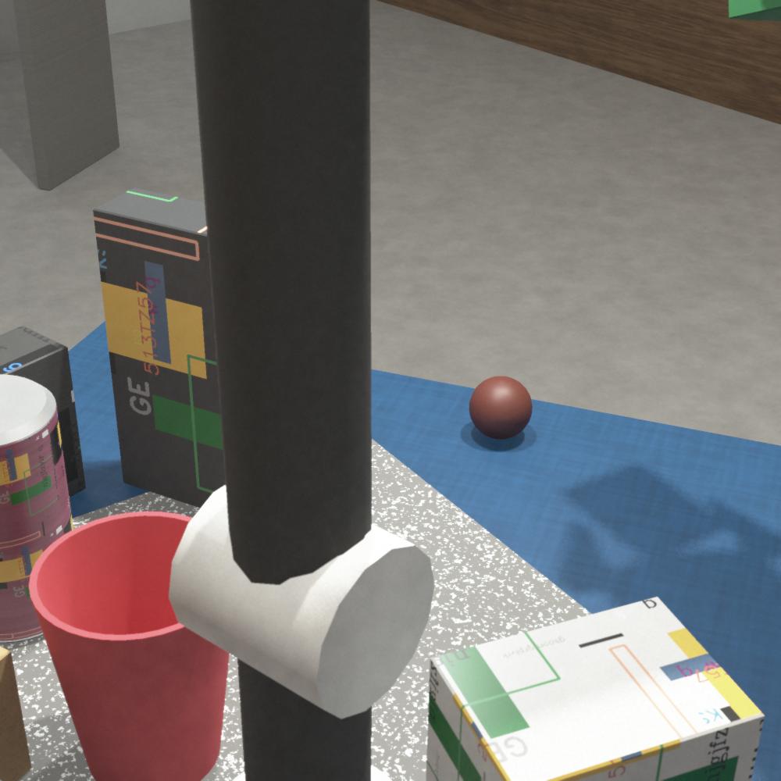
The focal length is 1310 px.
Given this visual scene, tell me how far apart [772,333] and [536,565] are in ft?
5.99

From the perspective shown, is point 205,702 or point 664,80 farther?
point 664,80

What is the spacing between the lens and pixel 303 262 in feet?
1.20

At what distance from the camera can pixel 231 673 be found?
2.092 ft

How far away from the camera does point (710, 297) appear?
2544 mm

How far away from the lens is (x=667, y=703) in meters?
0.40

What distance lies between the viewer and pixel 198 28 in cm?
34.5

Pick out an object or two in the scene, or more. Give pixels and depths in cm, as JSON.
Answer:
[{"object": "cup", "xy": [130, 679], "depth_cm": 52.1}]

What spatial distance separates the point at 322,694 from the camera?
42.3cm

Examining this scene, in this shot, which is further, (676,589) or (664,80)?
(664,80)

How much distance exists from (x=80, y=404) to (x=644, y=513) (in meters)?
0.37

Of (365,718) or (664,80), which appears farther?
(664,80)

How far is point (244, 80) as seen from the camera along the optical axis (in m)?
0.34

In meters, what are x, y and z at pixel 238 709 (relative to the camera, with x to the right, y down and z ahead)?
(-0.072, 0.151, 0.617)

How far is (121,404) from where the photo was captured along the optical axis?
748 millimetres

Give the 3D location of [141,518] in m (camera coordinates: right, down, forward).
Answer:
(-0.110, 0.056, 0.578)

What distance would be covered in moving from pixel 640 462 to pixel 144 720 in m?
0.38

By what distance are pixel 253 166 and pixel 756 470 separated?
52.9 centimetres
